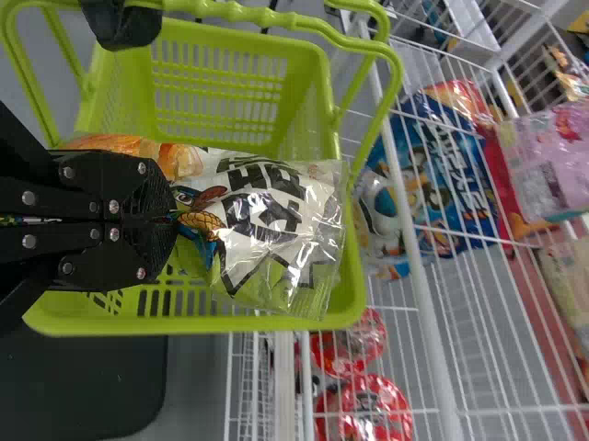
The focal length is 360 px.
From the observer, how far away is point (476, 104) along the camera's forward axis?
21.82 inches

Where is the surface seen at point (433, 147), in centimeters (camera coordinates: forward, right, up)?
(54.4, 20.3, 10.7)

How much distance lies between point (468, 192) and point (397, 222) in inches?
4.44

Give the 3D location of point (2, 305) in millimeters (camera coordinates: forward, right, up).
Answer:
(91, -75, -22)

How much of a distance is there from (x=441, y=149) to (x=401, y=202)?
8.56 inches

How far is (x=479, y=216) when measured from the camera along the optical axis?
0.489m

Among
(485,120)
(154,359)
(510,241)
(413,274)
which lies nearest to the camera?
(413,274)

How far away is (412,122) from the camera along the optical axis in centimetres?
56.6

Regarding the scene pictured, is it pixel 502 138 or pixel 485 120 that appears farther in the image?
pixel 485 120

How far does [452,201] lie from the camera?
1.664 ft

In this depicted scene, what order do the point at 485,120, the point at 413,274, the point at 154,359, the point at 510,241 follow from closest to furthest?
1. the point at 413,274
2. the point at 510,241
3. the point at 485,120
4. the point at 154,359

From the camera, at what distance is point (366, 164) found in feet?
2.148

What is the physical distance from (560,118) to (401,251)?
10.57 inches

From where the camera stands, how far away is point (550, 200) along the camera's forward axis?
0.377 meters

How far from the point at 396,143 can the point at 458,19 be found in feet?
5.676

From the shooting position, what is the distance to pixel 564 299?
36.5cm

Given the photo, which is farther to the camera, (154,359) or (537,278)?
(154,359)

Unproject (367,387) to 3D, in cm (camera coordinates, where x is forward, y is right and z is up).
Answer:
(61.0, 11.7, -28.7)

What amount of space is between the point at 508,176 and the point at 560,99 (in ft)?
3.003

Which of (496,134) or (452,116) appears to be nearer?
(496,134)

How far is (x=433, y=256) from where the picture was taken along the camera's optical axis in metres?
0.528

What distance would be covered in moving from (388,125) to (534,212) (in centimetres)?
18.4

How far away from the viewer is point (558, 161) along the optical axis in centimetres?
37.7
